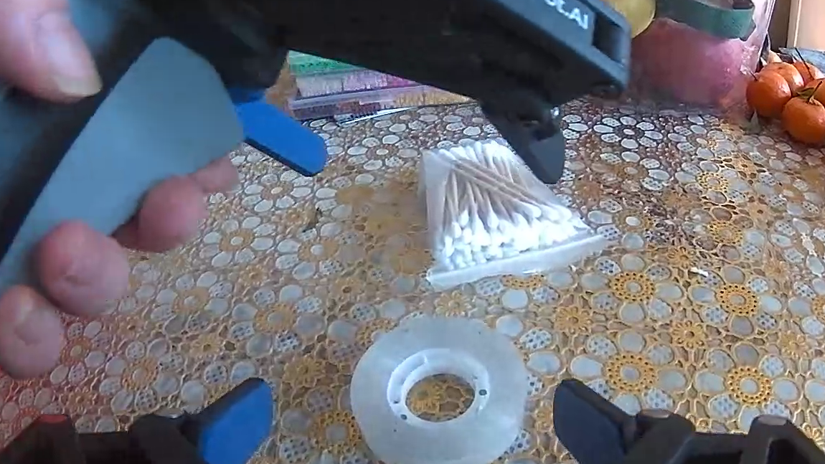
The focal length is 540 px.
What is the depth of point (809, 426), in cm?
15.1
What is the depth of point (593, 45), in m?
0.105
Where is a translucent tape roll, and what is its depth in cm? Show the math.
Location: (464, 348)
Edges: (351, 393), (524, 401)
Span in the image = √((524 − 351)² + (401 − 393)²) = 173 px
Actual span ≈ 5.9 cm
Depth = focal length × actual span / span in the image = 540 × 5.9 / 173 = 18.4 cm
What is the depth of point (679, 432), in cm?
8.3
